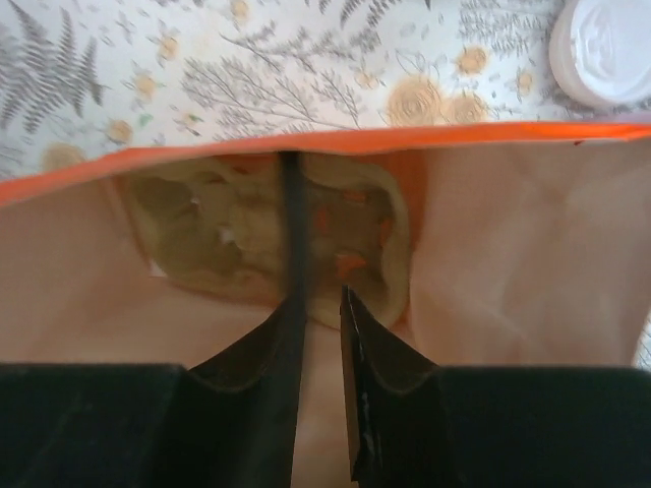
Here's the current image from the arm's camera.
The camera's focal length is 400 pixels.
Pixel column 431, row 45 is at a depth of 30.5 centimeters.
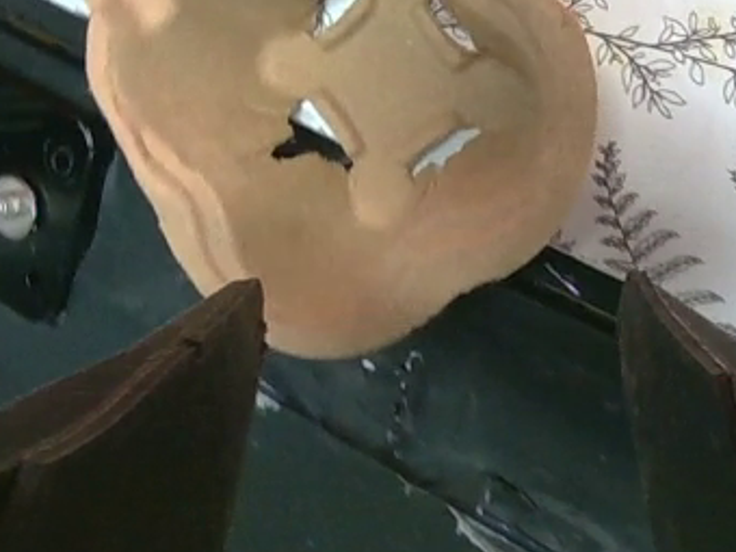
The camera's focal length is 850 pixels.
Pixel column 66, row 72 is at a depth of 26.0 centimeters.
